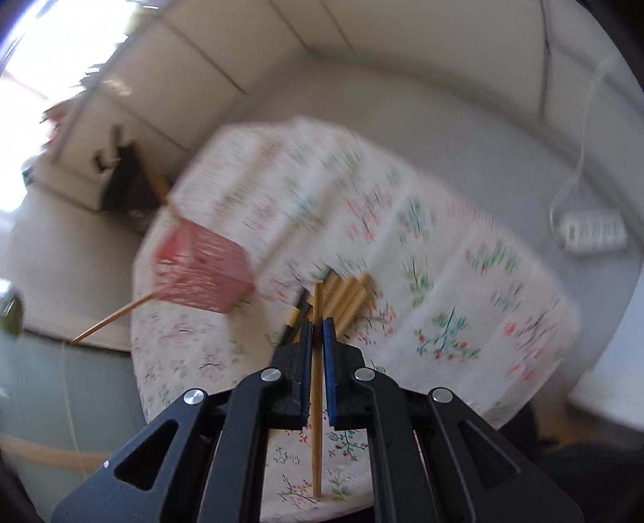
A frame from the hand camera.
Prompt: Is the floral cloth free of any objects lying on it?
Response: No, there are objects lying on the floral cloth.

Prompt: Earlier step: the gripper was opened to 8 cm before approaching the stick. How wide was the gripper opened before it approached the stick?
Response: The gripper was opened to 8 cm.

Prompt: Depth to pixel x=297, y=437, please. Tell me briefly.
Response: About 0.213 m.

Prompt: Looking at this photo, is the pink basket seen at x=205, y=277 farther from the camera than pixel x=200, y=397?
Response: Yes.

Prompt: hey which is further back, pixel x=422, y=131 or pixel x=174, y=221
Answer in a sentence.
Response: My answer is pixel x=422, y=131.

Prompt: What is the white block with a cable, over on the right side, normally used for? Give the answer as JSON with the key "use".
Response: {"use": "supplying electrical power to plugged-in devices"}

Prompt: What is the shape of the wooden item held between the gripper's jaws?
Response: Long, thin and straight

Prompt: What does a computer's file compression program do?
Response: It makes files take up less storage space by encoding their data more compactly.

